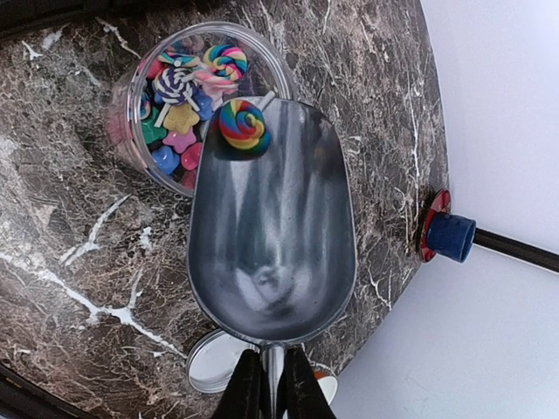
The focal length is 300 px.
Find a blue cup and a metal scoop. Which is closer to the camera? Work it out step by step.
Blue cup: pixel (451, 231), depth ≈ 49.9 cm
Metal scoop: pixel (272, 242), depth ≈ 10.2 cm
Depths: 10.2 < 49.9
Closer: metal scoop
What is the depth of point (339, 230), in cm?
10.3
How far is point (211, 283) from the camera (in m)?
0.092
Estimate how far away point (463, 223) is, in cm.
49.2
